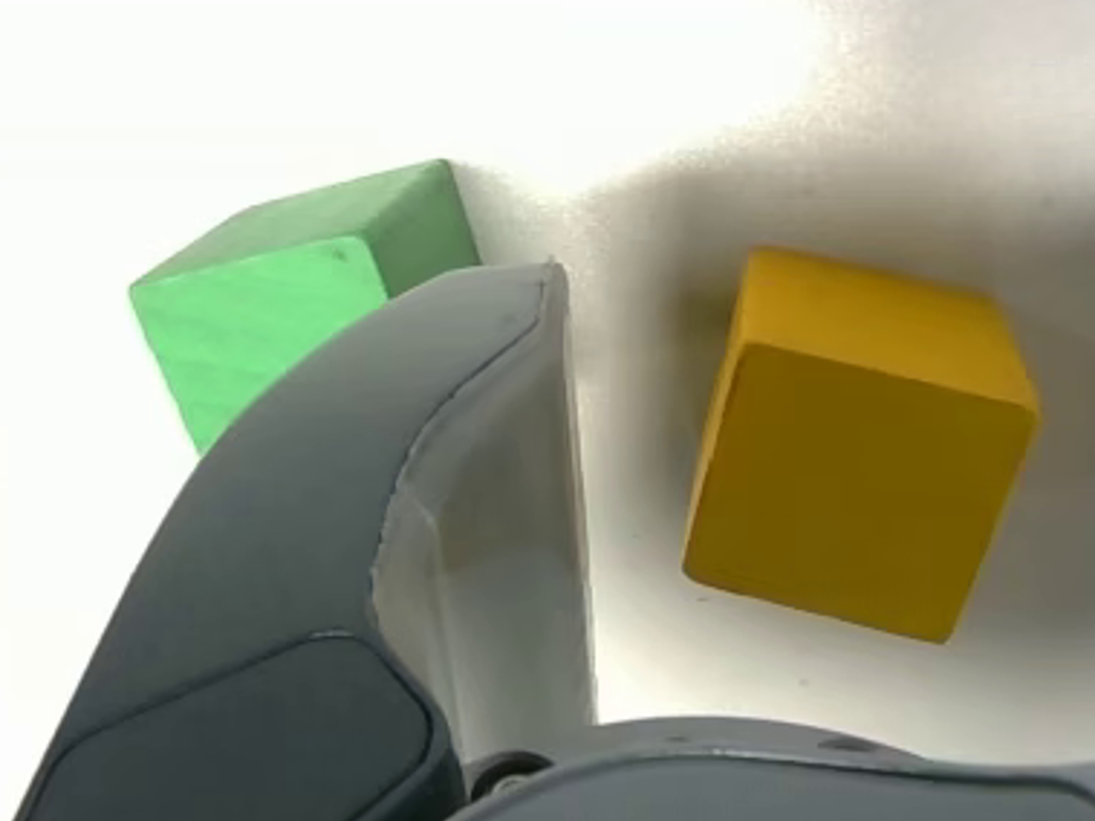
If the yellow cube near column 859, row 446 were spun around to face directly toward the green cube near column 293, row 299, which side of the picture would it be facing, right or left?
left
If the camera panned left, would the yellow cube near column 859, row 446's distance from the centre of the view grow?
yes
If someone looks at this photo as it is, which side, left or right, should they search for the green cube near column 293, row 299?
left
